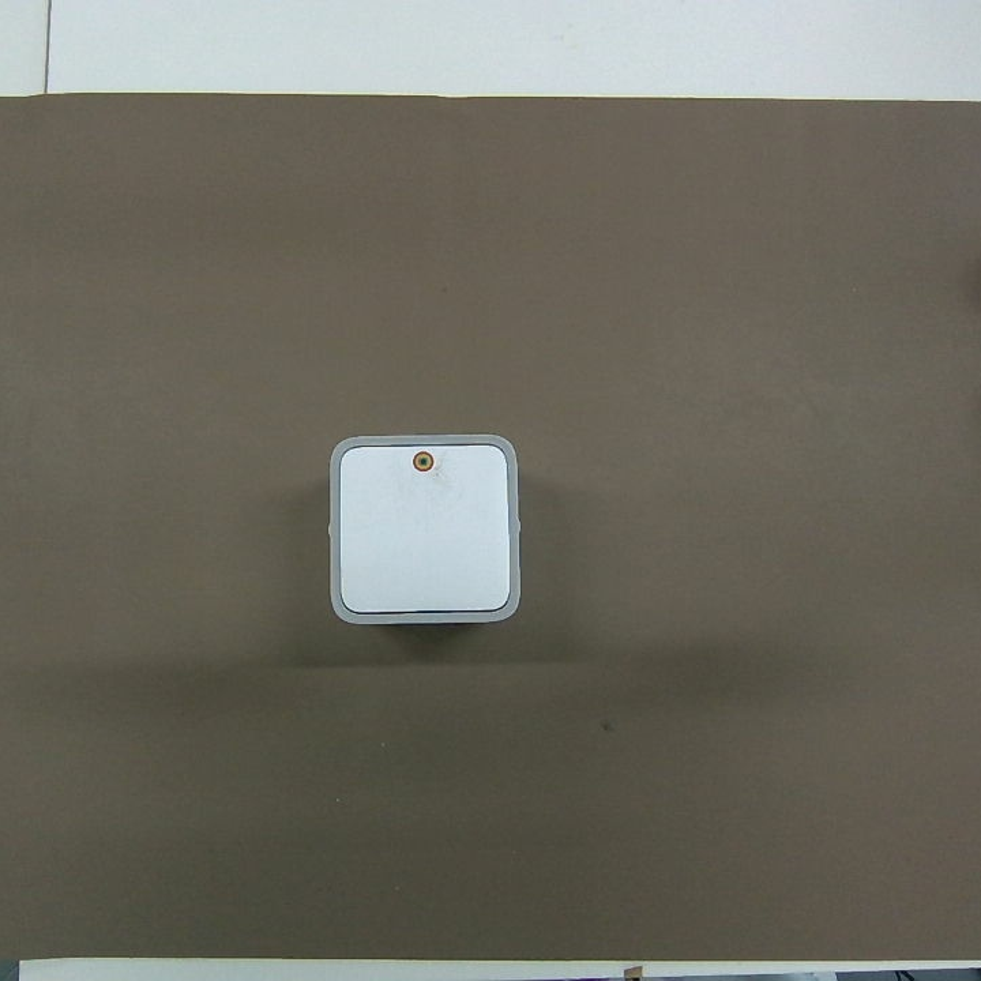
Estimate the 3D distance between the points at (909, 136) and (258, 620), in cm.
76.4
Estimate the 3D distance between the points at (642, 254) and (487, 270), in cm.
14.8
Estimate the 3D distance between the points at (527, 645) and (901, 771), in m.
0.348
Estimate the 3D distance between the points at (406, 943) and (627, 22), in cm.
88.5
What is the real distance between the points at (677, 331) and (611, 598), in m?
0.258
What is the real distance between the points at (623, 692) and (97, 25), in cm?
81.3
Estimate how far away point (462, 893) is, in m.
0.817
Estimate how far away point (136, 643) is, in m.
0.843
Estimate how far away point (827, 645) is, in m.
0.842
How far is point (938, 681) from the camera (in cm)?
84.0
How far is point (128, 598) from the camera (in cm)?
84.7
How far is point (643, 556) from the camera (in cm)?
84.9
